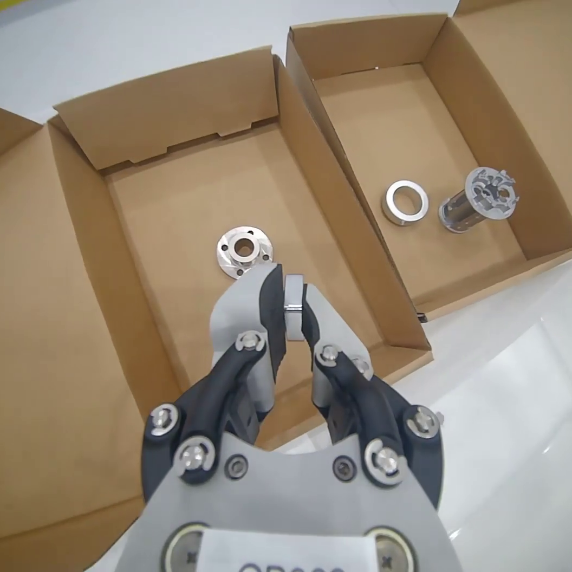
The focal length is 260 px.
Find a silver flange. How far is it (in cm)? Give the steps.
Location: (244, 253)
Edges: (218, 262), (267, 236)
Apparent size = √((267 − 218)² + (262 − 236)²) = 55 px
Real size ≈ 5.7 cm
Distance from the camera = focal length × real size ÷ apparent size = 260 × 5.7 ÷ 55 = 26.9 cm
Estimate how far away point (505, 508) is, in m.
0.251
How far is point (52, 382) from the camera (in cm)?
18.3
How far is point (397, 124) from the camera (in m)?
0.318
